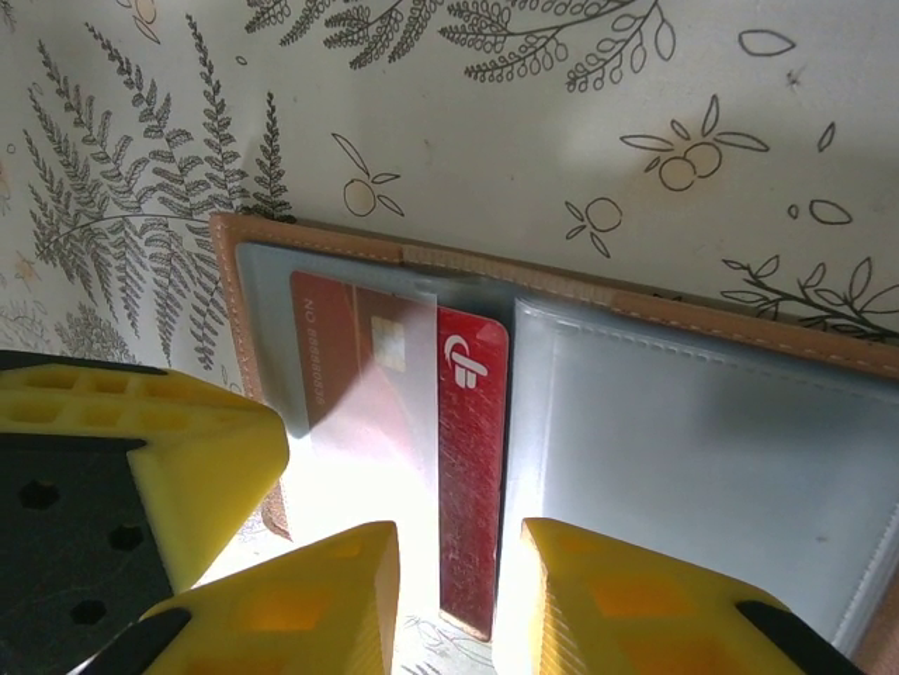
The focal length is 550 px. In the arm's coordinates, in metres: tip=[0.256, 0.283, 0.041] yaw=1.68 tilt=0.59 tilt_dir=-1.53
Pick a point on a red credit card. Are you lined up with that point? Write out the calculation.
Red credit card: at (472, 359)
Spot straight below the gripper: (521, 476)
Gap right in the image ≈ -0.010 m
Gap up in the image ≈ 0.024 m
Image right, in the arm's axes = (cos(yaw), sin(yaw)) = (cos(1.68), sin(1.68)) = (-0.109, 0.994)
Image up, in the arm's axes = (-sin(yaw), cos(yaw)) = (-0.994, -0.109)
Move = gap right × image right + gap up × image up = -0.010 × (-0.109, 0.994) + 0.024 × (-0.994, -0.109) = (-0.023, -0.013) m
Goal = tip + move = (0.256, 0.283) + (-0.023, -0.013) = (0.233, 0.270) m
Length of the move = √((-0.023)² + (-0.013)²) = 0.026 m
Lined up (within 0.02 m)? 0.026 ≥ 0.02, so no
